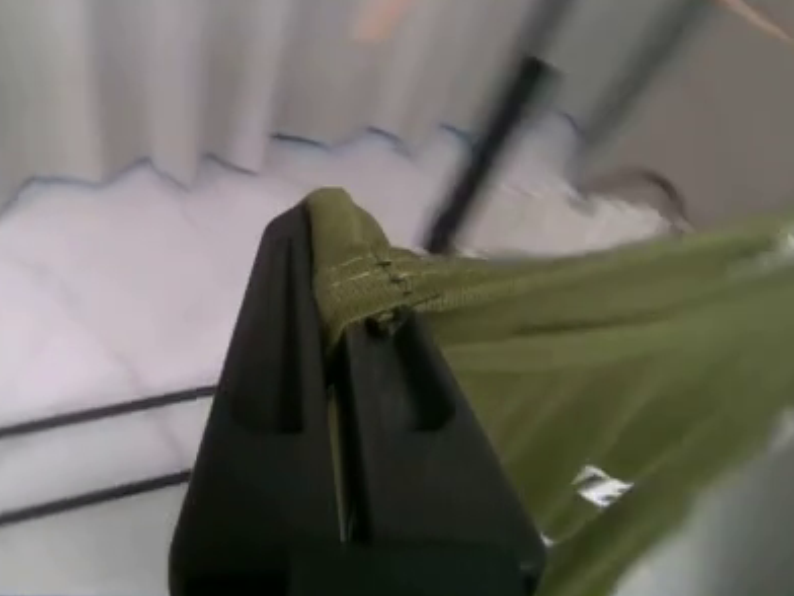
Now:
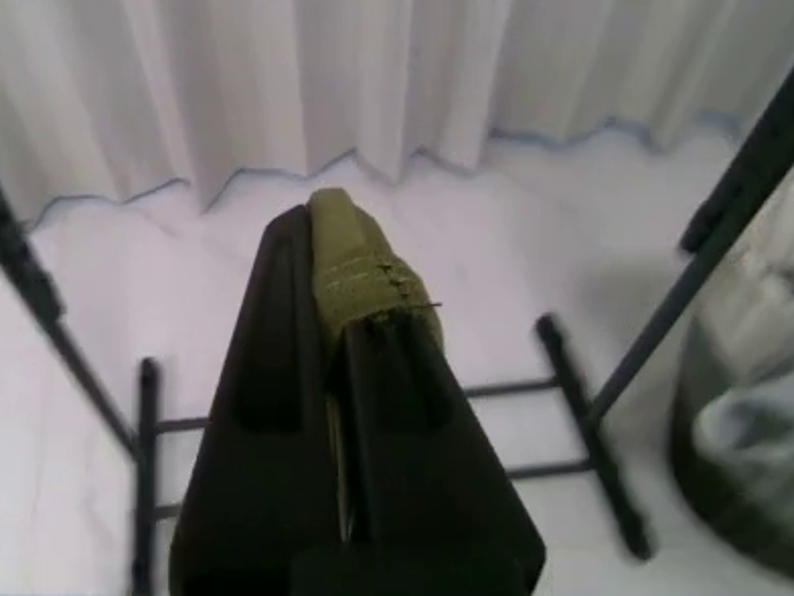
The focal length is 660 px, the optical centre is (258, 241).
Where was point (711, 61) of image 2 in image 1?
[446, 84]
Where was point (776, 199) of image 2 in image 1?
[488, 201]
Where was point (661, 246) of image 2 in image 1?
[413, 240]
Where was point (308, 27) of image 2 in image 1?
[99, 35]
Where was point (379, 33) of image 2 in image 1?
[168, 45]
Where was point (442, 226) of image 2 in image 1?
[231, 226]
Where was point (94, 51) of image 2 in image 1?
out of view
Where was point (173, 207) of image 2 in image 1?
out of view
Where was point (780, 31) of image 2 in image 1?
[494, 62]
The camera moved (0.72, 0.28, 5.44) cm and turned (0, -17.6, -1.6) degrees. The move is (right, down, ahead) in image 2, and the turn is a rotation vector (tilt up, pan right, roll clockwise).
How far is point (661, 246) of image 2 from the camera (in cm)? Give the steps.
Match in image 1: (413, 240)
Lens distortion: small
With the camera's turn undone = (413, 240) rotated by (0, 17.6, 1.6) degrees = (652, 248)
Shift in x = 652 − 661 = -9 px, too small to triangulate
Depth by eye ≈ 128.3 cm
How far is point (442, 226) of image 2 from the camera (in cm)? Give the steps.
Match in image 1: (231, 226)
Lens distortion: small
With the camera's turn undone = (231, 226) rotated by (0, 17.6, 1.6) degrees = (438, 228)
Shift in x = 438 − 442 = -4 px, too small to triangulate
Depth by eye ≈ 136.0 cm
